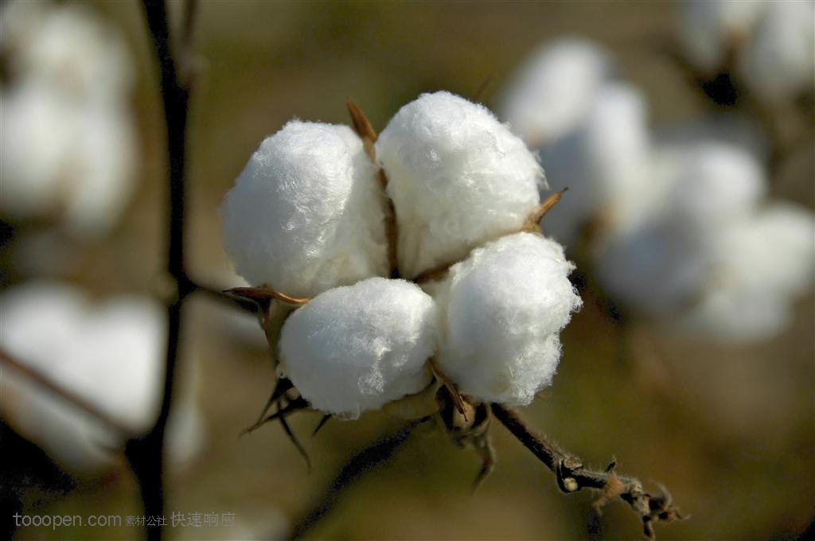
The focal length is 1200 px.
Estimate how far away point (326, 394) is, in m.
0.234
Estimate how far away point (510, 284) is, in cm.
22.3
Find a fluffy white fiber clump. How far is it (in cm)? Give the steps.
Position in the image: (454, 178)
Opposite edges: (450, 94), (454, 260)
Size in the image = √((454 − 450)² + (260 − 94)²) = 166 px
Physical size ≈ 3.3 cm
Depth = focal length × physical size / size in the image = 1200 × 3.3 / 166 = 23.9 cm
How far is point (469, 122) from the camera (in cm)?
23.6
